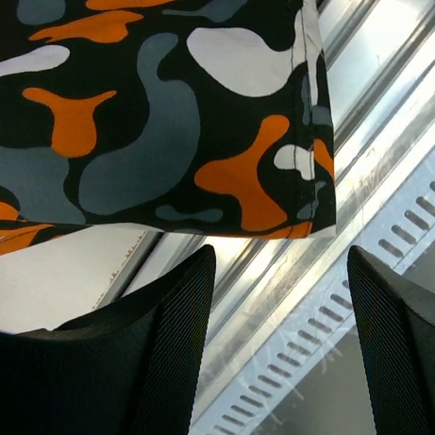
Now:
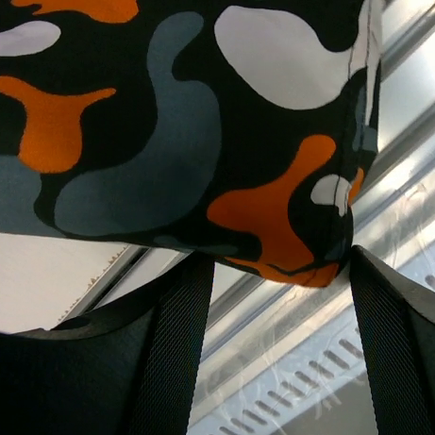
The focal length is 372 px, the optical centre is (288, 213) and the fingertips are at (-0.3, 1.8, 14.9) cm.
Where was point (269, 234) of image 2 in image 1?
[245, 195]
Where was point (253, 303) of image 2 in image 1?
[253, 273]
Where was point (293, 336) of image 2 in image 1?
[291, 297]
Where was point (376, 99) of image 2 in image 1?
[324, 83]
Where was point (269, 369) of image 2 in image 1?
[275, 332]
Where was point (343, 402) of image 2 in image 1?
[344, 353]
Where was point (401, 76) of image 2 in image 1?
[345, 60]
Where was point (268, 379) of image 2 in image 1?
[276, 342]
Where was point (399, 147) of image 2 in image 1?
[352, 120]
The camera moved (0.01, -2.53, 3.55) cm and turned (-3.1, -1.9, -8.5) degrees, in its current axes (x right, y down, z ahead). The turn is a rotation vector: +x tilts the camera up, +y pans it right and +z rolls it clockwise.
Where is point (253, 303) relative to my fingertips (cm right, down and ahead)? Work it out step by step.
Match in image 1: (253, 273)
Lens distortion: small
Corrected for the turn = (253, 273) rotated by (3.1, 1.9, 8.5) degrees = (259, 248)
Parallax in y = 248 - 303 = -55 px
Pixels from centre = 248 - 213 = 35 px
Depth = (focal length * move down - pixels from centre * move ahead) / parallax = (372 * (-2.53) - 35 * 3.55) / (-55) = (-941.16 - 124.25) / (-55) = -1065.41 / (-55) = 19.4 cm
Right of the camera = (x - centre x) * depth / focal length = (253 - 288) * 19.4 / 372 = -1.8 cm
Down from the camera = (y - centre y) * depth / focal length = (303 - 213) * 19.4 / 372 = 4.7 cm
Offset = (right, down, depth) - fingertips = (-1.8, 4.7, 19.4) - (-0.3, 1.8, 14.9) = (-1.5, 2.9, 4.5) cm
Is that point where the fingertips would close? no
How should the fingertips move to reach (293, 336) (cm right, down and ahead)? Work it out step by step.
Match in image 1: (291, 297)
Lens distortion: small
Corrected for the turn = (291, 297) rotated by (3.1, 1.9, 8.5) degrees = (292, 277)
Parallax in y = 277 - 336 = -59 px
Pixels from centre = 277 - 213 = 64 px
Depth = (focal length * move down - pixels from centre * move ahead) / parallax = (372 * (-2.53) - 64 * 3.55) / (-59) = (-941.16 - 227.2) / (-59) = -1168.36 / (-59) = 19.8 cm
Right of the camera = (x - centre x) * depth / focal length = (293 - 288) * 19.8 / 372 = 0.3 cm
Down from the camera = (y - centre y) * depth / focal length = (336 - 213) * 19.8 / 372 = 6.5 cm
Offset = (right, down, depth) - fingertips = (0.3, 6.5, 19.8) - (-0.3, 1.8, 14.9) = (0.6, 4.7, 4.9) cm
Is that point where the fingertips would close? no
